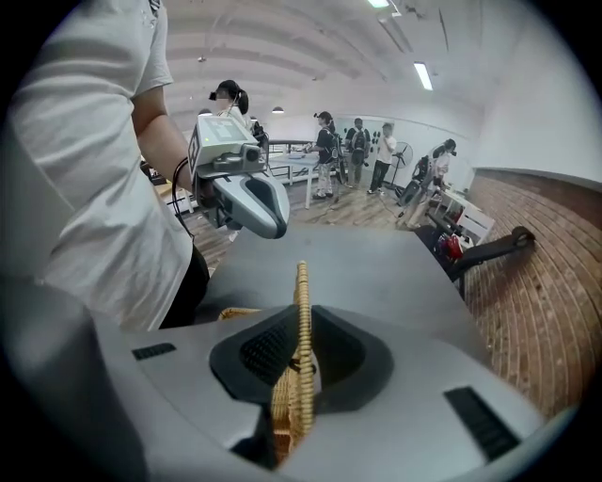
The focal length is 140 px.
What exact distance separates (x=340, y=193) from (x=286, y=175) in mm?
1436

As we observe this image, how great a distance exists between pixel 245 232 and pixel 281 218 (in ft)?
1.393

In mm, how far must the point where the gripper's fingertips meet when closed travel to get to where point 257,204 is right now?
112

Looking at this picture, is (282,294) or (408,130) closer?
(282,294)

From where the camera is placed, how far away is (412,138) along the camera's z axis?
3008 mm

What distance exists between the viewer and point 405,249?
495 mm

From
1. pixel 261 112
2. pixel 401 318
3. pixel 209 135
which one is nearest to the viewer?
pixel 209 135

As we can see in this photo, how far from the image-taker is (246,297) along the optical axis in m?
0.317

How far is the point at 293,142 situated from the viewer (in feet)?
10.059

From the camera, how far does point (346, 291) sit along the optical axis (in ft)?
1.150

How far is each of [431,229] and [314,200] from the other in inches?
78.40

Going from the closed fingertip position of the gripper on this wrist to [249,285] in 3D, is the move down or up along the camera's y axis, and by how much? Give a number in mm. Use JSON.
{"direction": "down", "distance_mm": 72}

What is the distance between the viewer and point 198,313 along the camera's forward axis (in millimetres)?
264

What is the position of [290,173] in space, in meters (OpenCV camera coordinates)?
(-0.376, -1.579, 3.303)

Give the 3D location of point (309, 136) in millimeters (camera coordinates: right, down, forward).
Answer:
(163, -3730, 4546)

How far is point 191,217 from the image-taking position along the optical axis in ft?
6.711

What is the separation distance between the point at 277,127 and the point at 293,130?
745mm

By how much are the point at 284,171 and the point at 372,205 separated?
227.6cm

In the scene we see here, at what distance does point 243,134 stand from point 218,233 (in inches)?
75.87

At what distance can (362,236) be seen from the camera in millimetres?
553

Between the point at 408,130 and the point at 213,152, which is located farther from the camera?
the point at 408,130

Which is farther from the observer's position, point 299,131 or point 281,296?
point 299,131

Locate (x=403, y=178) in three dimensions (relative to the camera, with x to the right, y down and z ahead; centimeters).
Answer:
(298.4, -180.0, 360.7)

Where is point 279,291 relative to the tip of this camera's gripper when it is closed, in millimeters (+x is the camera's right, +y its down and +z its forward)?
(-58, 82, 234)

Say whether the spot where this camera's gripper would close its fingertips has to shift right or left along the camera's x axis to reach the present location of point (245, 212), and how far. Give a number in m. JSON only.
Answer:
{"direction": "left", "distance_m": 0.057}

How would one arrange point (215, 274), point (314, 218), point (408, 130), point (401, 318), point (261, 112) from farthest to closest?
point (261, 112)
point (408, 130)
point (314, 218)
point (215, 274)
point (401, 318)

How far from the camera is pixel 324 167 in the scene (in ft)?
8.555
